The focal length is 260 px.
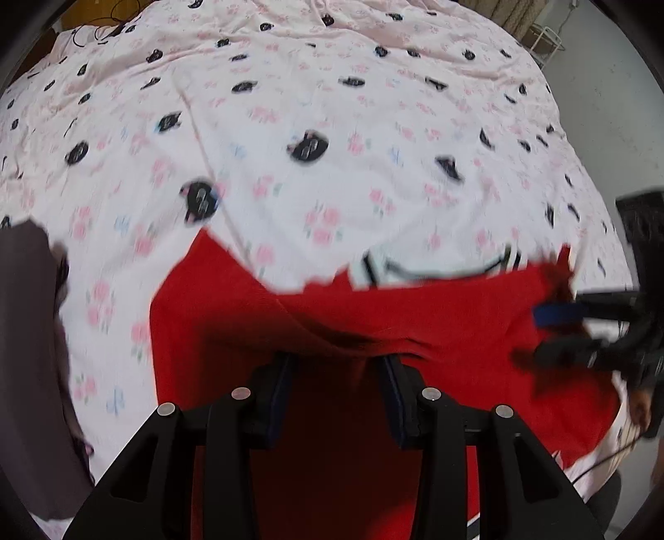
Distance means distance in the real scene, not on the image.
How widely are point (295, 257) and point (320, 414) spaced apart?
86 millimetres

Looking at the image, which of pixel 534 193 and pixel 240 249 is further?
pixel 534 193

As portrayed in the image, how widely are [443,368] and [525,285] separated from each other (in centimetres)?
9.4

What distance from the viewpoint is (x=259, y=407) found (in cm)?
7.2

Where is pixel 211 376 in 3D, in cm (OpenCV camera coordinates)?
(-5.8, 4.5, 10.5)

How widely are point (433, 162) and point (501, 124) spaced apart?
237mm

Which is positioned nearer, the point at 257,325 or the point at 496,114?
the point at 257,325

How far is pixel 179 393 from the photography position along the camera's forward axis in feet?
0.325

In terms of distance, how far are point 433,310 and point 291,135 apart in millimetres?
166

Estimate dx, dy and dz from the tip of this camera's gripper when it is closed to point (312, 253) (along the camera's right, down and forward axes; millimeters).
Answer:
(-12, -51, 18)

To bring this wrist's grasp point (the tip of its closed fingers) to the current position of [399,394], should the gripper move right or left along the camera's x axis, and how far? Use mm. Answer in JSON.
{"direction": "right", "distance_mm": 23}

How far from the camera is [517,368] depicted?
0.420ft

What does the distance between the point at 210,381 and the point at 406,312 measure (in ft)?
0.332

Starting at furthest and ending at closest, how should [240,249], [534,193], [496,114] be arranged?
[496,114] → [534,193] → [240,249]

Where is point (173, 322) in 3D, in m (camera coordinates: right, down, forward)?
(-0.081, 0.021, 0.111)

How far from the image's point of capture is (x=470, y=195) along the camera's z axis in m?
0.190

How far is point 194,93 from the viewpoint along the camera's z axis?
7.50 inches

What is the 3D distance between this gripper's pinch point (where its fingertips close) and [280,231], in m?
0.075

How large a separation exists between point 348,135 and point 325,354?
0.564ft

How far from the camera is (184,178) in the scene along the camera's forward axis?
5.86 inches

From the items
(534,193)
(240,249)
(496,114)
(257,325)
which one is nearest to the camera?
(257,325)

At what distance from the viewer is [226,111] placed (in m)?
0.181

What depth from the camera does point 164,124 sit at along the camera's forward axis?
0.168 metres

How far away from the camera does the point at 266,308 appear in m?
0.112

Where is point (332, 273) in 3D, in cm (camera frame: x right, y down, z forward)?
(-0.1, -0.4, 14.6)

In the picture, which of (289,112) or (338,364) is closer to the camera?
(338,364)

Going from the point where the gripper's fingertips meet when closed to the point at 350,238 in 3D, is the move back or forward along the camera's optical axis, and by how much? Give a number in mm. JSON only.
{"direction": "forward", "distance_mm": 27}
